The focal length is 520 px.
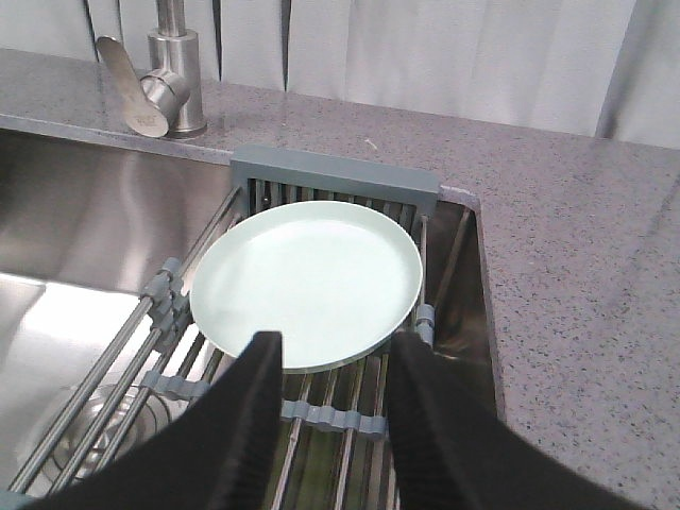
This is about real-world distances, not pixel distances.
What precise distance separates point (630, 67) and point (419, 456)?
61.1cm

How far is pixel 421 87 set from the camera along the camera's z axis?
61.3 cm

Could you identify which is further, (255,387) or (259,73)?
(259,73)

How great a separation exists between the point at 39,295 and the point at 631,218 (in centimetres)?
61.6

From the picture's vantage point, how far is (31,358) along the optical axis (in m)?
0.537

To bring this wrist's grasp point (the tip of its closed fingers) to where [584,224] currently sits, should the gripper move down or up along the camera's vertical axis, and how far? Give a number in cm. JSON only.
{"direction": "up", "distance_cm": 4.1}

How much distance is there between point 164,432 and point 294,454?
0.271m

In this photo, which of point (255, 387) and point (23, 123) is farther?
point (23, 123)

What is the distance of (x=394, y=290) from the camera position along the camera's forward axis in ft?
1.359

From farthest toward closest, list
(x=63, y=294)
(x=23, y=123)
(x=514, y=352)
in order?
1. (x=63, y=294)
2. (x=23, y=123)
3. (x=514, y=352)

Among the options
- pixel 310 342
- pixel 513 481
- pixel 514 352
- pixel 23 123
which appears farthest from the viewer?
pixel 23 123

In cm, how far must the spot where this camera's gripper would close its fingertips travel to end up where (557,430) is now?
20.3

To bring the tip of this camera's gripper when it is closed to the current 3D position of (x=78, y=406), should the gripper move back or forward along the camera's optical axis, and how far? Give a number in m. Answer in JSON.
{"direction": "forward", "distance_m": 0.152}

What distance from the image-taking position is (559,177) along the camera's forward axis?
0.514m

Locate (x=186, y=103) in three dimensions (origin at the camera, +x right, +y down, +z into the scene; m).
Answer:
(-0.144, -0.127, 0.499)

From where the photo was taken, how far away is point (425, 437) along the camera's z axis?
0.086 meters

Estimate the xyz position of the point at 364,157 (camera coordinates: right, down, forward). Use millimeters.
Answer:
(26, -79, 518)

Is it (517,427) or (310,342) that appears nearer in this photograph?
(517,427)

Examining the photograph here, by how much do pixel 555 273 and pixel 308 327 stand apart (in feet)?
0.606

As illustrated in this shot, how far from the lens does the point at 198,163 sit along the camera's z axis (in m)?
0.509

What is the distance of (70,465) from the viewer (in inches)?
10.82

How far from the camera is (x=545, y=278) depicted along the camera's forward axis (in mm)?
380

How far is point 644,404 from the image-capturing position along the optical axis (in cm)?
29.1

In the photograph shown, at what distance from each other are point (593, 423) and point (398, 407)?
220 mm

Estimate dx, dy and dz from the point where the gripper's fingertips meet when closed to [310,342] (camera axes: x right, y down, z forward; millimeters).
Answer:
(-20, 45, 257)

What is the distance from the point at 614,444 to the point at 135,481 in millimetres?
274

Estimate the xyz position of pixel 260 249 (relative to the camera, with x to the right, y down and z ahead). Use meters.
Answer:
(-0.070, 0.010, 0.470)
